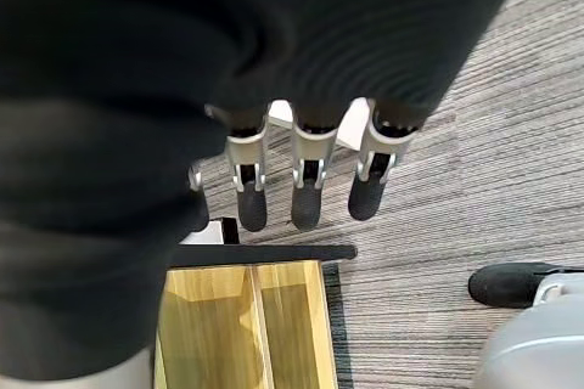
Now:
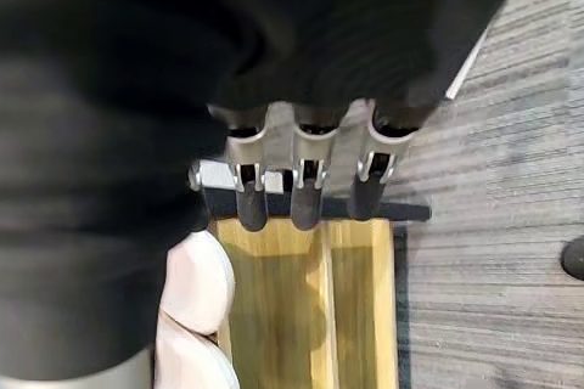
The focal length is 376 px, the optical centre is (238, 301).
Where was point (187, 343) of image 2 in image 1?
out of view
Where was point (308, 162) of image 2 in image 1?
on the gripper
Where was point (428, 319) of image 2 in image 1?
[366, 348]
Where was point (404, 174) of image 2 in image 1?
[330, 218]
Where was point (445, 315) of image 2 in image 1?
[379, 343]
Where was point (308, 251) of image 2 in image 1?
[240, 293]
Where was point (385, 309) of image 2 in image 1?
[322, 342]
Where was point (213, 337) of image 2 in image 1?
hidden
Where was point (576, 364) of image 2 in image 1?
hidden
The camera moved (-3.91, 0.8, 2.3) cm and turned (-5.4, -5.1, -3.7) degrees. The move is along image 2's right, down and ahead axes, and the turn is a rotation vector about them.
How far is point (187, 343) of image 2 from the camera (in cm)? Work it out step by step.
Same point in image 1: out of view, so can't triangulate
Estimated depth ≈ 35.1 cm
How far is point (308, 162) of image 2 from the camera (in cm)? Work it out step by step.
Same point in image 1: it moves with the camera, so can't triangulate
Estimated depth ≈ 16.2 cm
